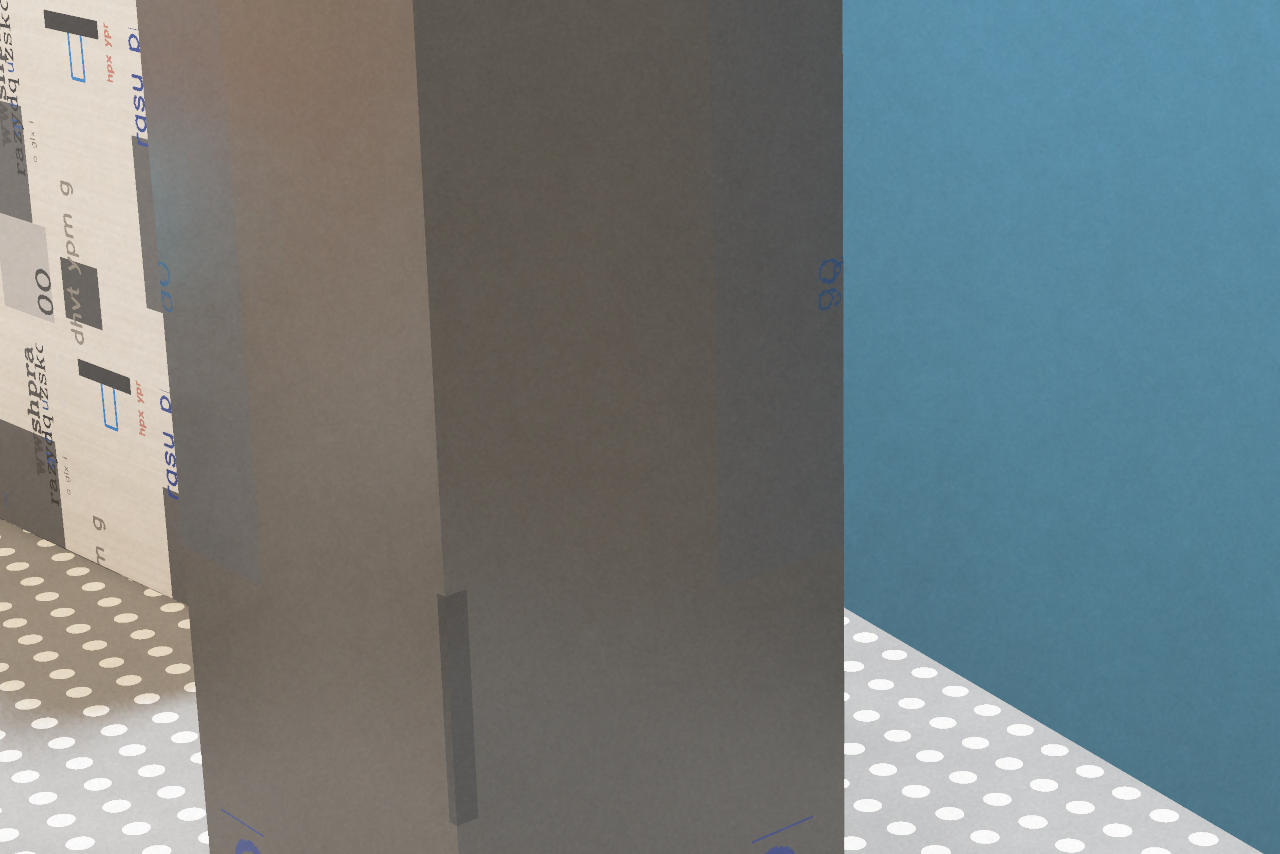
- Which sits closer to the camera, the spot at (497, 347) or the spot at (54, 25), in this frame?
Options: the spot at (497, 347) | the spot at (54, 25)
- the spot at (497, 347)
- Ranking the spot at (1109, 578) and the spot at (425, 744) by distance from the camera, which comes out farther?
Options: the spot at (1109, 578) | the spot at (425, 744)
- the spot at (1109, 578)
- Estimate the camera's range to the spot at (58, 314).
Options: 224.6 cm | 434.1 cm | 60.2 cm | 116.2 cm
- 60.2 cm
